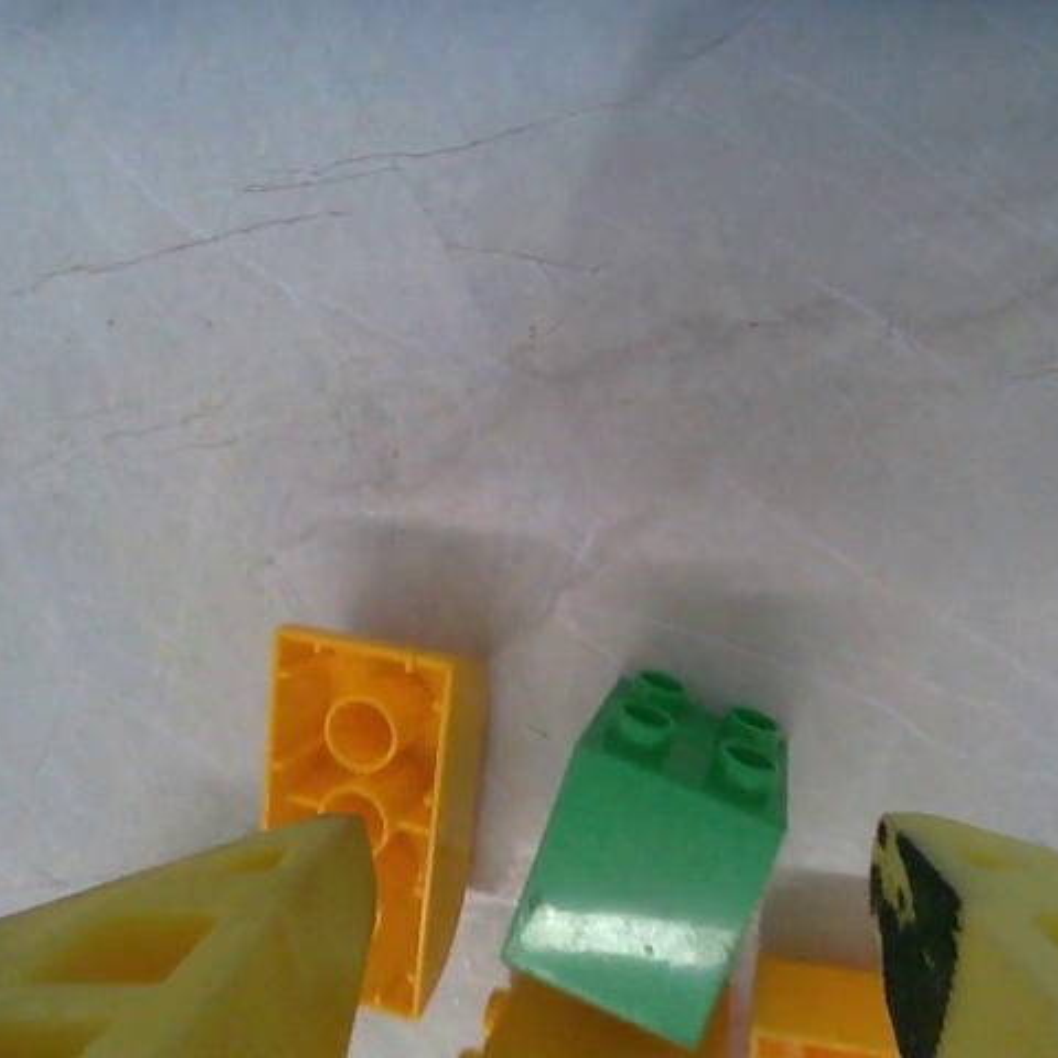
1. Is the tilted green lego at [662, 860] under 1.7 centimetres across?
No
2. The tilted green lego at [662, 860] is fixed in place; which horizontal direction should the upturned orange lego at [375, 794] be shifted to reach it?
Right
